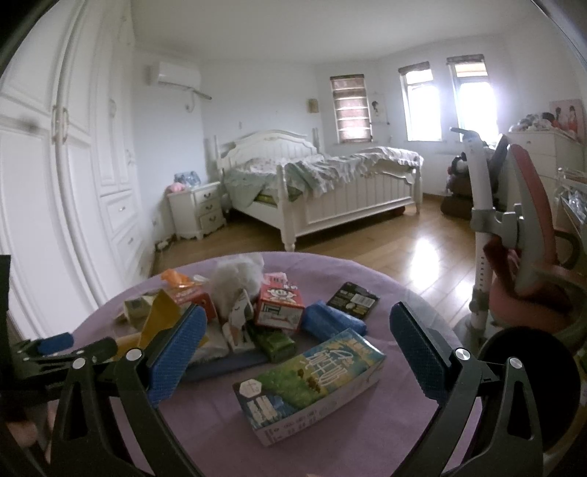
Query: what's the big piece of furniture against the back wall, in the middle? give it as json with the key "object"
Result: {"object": "bed"}
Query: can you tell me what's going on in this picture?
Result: a gripper is open over a round table with a pile of boxes, packets and other small items on it, in a bright bedroom with white furniture.
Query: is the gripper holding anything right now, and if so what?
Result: no, nothing
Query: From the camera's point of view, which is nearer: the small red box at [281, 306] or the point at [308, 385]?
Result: Of the point at [308, 385] and the small red box at [281, 306], the one nearer the lens is the point at [308, 385].
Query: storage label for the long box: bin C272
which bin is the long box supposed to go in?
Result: bin C272
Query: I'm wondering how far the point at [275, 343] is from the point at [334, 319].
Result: The straight-line distance between the point at [334, 319] and the point at [275, 343] is 0.07 meters.
